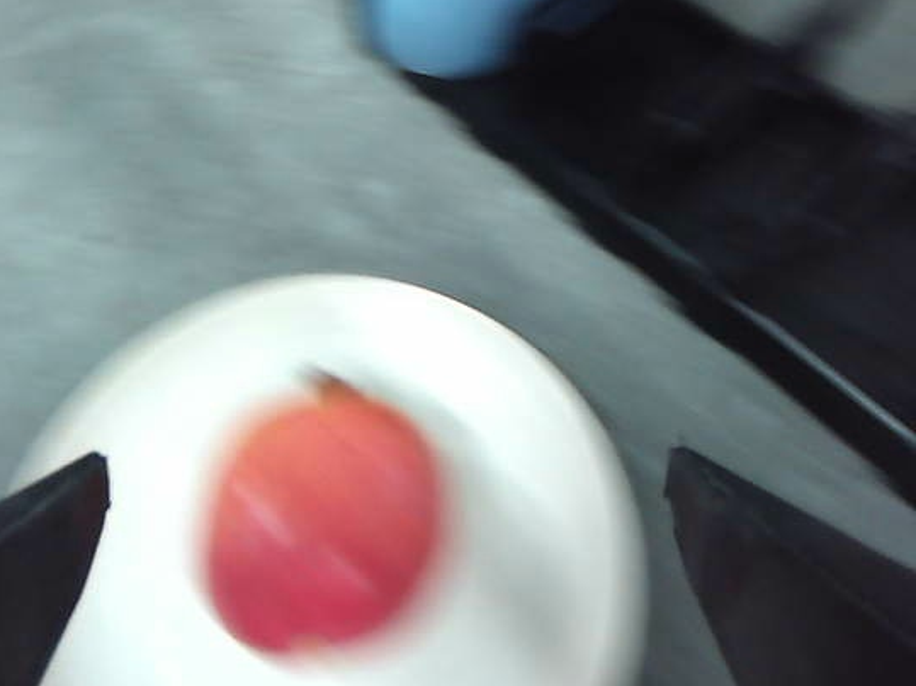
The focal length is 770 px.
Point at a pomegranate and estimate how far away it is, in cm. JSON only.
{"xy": [322, 518], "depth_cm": 21.5}
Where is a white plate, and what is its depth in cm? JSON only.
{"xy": [534, 447], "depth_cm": 26.8}
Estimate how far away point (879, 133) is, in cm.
29.0
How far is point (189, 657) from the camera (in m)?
0.250
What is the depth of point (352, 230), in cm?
32.8
